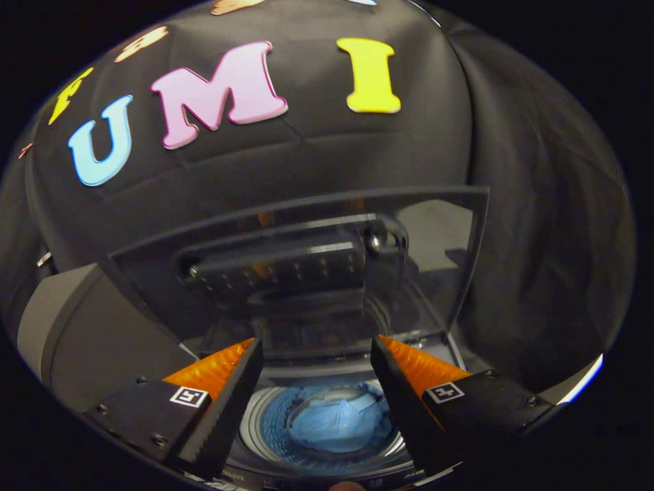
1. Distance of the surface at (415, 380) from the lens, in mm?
about 81mm
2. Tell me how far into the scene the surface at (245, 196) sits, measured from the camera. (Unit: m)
about 0.575m
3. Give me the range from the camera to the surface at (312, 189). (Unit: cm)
about 59.4cm
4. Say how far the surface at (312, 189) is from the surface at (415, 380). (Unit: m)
about 0.578m
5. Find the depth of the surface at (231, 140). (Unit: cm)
about 47.1cm
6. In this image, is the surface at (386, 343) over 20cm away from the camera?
no
